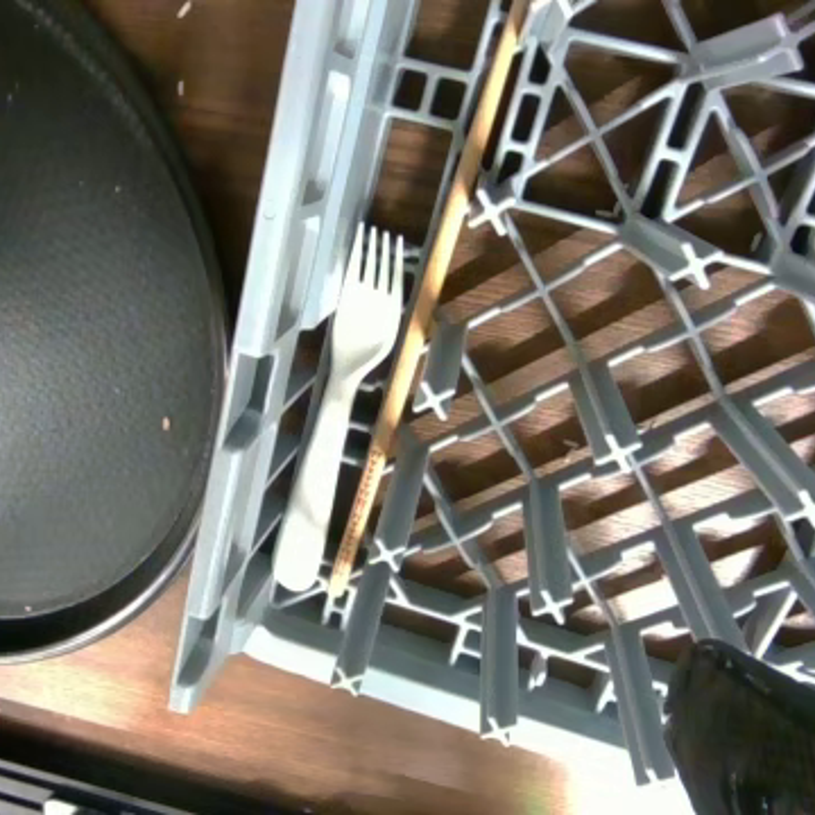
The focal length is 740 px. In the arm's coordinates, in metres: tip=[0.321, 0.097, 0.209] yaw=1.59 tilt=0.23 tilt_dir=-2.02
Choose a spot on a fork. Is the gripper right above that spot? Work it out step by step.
Fork: pixel (370, 302)
Where the gripper would land: (432, 345)
Error right in the picture ≈ -0.024 m
Error up in the picture ≈ 0.012 m
Picture right, in the arm's axes = (cos(yaw), sin(yaw)) = (cos(1.59), sin(1.59)) = (-0.019, 1.000)
Picture up, in the arm's axes = (-sin(yaw), cos(yaw)) = (-1.000, -0.019)
Move = error right × picture right + error up × picture up = -0.024 × (-0.019, 1.000) + 0.012 × (-1.000, -0.019) = (-0.012, -0.024) m
New position = tip + move = (0.321, 0.097) + (-0.012, -0.024) = (0.309, 0.073) m
Distance to move = √((-0.012)² + (-0.024)²) = 0.027 m
Lined up (within 0.02 m)? 0.027 ≥ 0.02, so no
